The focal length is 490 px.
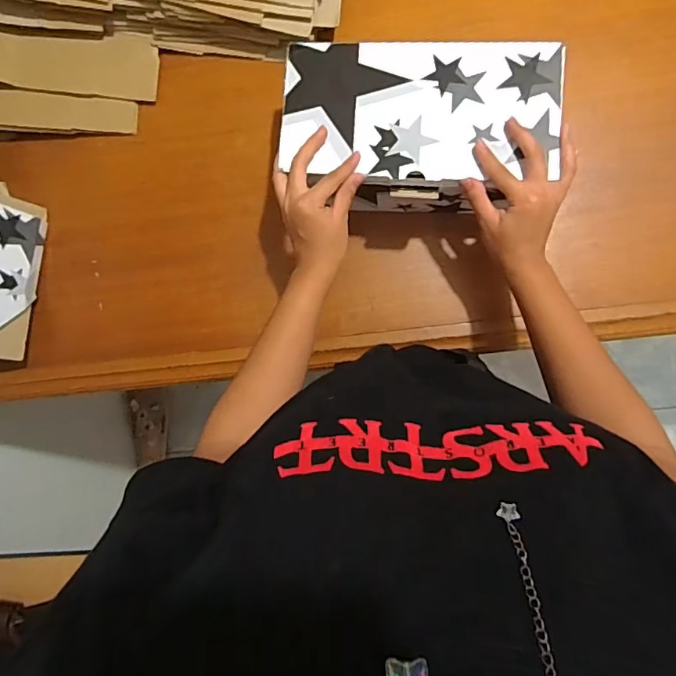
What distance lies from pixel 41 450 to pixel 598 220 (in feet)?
3.894

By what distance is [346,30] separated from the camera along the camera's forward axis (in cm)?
60.5

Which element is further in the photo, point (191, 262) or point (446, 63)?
point (191, 262)

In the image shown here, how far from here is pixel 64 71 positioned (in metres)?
0.623

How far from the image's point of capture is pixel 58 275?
0.645 meters

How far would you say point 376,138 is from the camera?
0.502 meters

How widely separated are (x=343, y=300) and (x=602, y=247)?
1.013ft

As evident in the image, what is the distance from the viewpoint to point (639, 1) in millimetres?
571

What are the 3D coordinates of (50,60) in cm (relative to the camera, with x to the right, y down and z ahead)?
(-36.2, -34.9, 62.0)

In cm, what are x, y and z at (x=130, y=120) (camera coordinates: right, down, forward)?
(-26.9, -28.2, 63.9)

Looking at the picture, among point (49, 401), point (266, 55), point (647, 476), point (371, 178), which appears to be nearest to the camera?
point (647, 476)

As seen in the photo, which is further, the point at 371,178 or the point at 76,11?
the point at 76,11

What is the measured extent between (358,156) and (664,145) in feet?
1.203

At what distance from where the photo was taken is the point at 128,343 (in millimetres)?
637

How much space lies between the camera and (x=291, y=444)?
24.5cm

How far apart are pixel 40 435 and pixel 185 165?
2.622ft

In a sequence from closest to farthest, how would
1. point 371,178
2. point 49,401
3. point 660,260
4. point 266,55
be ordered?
point 371,178 < point 660,260 < point 266,55 < point 49,401

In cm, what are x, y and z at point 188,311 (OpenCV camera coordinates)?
(-19.2, -3.4, 63.3)

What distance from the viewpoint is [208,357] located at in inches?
24.74

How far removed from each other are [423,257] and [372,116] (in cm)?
17.5

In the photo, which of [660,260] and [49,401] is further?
[49,401]

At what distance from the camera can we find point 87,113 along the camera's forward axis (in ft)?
2.072

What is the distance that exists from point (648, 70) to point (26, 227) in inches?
30.15
